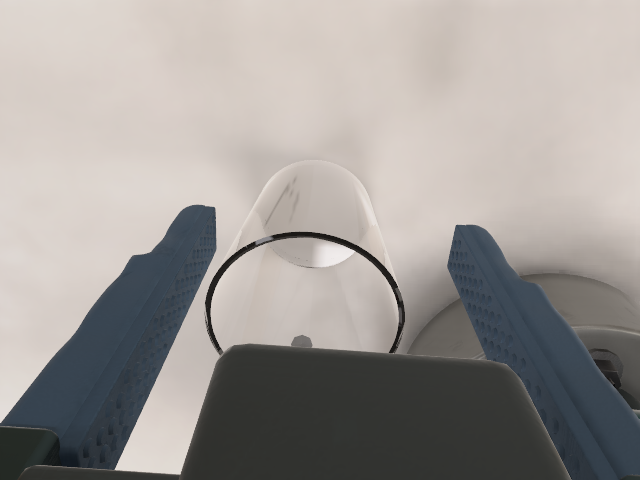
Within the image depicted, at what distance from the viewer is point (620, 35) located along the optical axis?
0.202 m

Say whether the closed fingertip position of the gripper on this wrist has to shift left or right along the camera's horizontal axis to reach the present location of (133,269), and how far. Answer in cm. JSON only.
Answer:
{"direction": "left", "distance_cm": 5.2}

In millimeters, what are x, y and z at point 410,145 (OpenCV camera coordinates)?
(42, -44, 225)

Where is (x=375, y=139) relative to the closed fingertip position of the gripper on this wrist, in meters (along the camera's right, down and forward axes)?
(0.021, -0.045, 0.055)

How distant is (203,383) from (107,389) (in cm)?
21.8

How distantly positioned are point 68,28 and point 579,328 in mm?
254

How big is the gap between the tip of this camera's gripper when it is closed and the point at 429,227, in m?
0.090

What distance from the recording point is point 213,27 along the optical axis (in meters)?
0.205

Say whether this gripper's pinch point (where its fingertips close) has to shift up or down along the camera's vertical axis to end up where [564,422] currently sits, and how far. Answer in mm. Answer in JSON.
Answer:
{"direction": "down", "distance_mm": 34}

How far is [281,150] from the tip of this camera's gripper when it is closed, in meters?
0.075

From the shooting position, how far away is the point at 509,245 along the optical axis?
24.6cm

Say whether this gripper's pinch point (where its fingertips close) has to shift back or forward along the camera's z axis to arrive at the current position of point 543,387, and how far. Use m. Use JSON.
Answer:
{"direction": "back", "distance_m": 0.072}

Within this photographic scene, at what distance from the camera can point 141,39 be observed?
0.208 m

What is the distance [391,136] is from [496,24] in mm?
62

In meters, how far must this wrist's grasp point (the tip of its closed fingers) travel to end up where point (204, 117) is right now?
0.095

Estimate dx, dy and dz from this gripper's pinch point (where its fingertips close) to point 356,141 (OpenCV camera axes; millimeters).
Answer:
(12, -44, 56)

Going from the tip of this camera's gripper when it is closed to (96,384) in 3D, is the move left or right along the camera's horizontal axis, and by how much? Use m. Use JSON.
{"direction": "left", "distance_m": 0.045}

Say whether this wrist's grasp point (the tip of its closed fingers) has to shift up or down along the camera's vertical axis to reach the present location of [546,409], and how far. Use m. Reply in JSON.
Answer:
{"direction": "down", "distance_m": 0.034}

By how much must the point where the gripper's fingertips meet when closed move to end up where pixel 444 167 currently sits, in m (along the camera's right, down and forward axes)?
(0.054, -0.033, 0.060)

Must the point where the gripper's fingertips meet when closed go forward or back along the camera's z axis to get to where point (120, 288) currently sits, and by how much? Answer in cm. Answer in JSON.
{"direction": "back", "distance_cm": 5.4}
